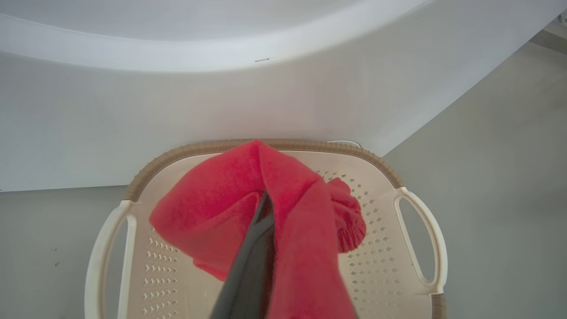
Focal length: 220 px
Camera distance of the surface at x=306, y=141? Approximately 28.3 cm
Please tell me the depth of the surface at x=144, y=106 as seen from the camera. Approximately 18.9 cm
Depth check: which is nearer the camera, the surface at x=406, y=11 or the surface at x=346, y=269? The surface at x=406, y=11
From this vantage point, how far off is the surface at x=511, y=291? Approximately 43.7 cm
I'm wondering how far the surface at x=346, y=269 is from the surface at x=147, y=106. Approximately 31.4 cm
